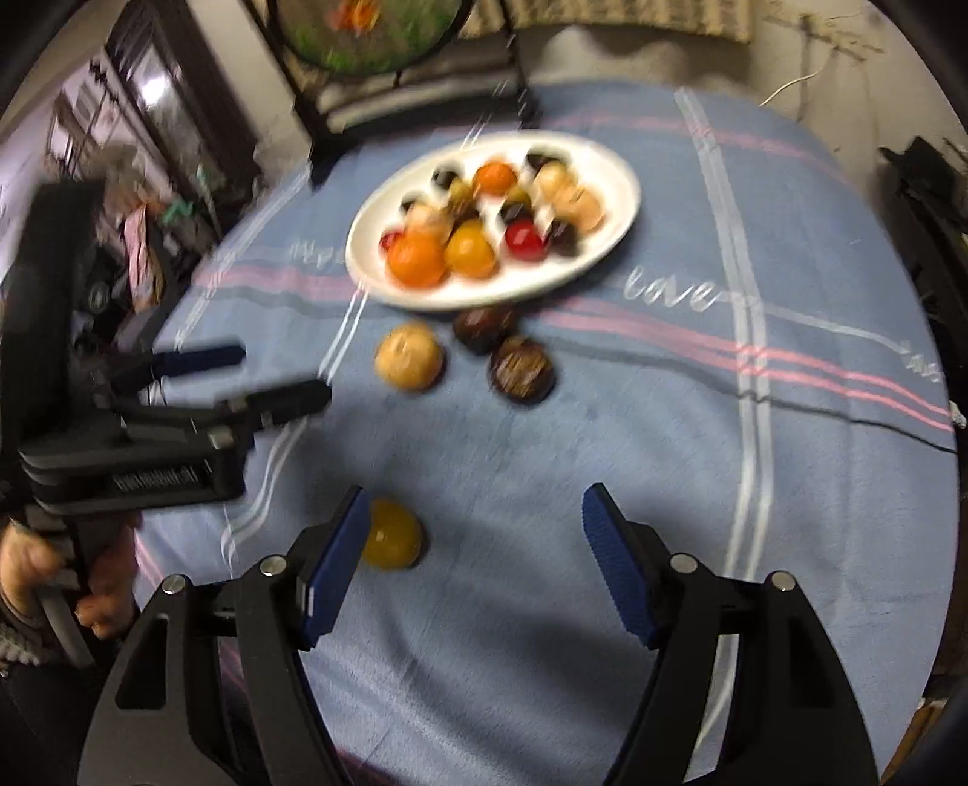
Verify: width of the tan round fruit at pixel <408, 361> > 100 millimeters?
no

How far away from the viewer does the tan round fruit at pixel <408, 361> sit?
9.0 inches

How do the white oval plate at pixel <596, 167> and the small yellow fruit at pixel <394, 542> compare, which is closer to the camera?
the small yellow fruit

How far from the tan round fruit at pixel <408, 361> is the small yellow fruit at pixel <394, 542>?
4.3 inches

